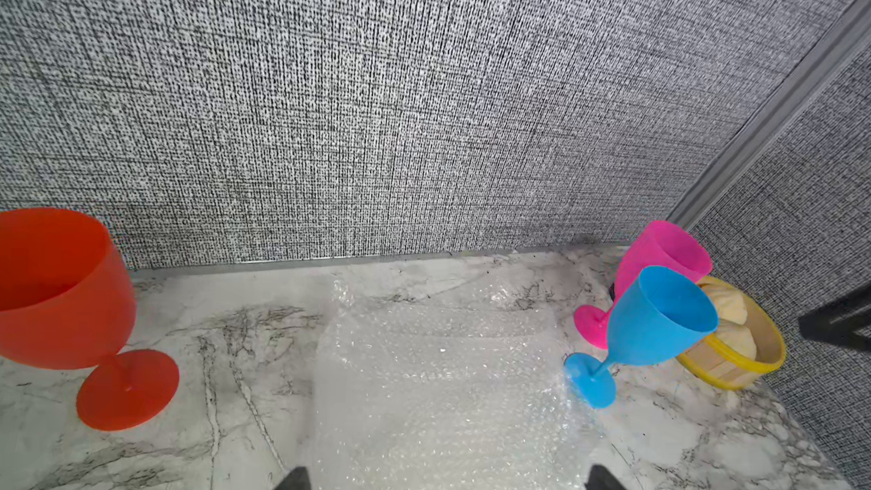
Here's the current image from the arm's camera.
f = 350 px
To crop away whatever lies beyond the red goblet @ x=36, y=289, on the side opposite the pink goblet @ x=655, y=251, which edge of the image would you trim, right or left? Answer: left
Suppose the red goblet @ x=36, y=289 gets carried past the pink goblet @ x=655, y=251 to its far side. Would it go right or left across the image? Answer: right
